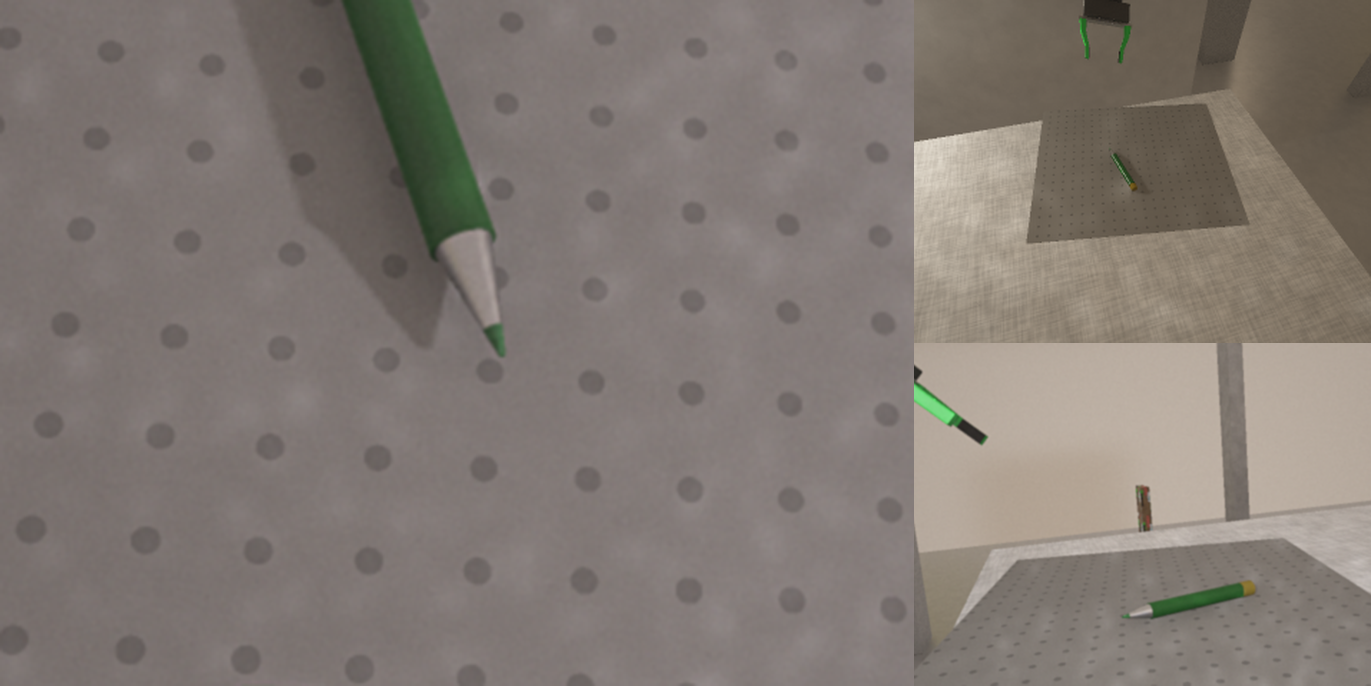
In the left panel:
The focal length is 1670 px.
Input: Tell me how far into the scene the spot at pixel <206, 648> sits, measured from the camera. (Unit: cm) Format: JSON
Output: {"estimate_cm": 34.7}
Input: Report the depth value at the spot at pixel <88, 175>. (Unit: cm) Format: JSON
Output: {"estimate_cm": 38.7}
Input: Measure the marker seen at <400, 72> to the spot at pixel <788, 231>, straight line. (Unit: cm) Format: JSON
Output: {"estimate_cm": 10.1}
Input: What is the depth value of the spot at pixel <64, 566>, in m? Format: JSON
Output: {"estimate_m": 0.350}
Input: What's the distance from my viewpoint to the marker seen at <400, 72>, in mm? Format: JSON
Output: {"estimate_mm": 390}
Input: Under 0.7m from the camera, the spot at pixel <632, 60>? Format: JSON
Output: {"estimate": true}
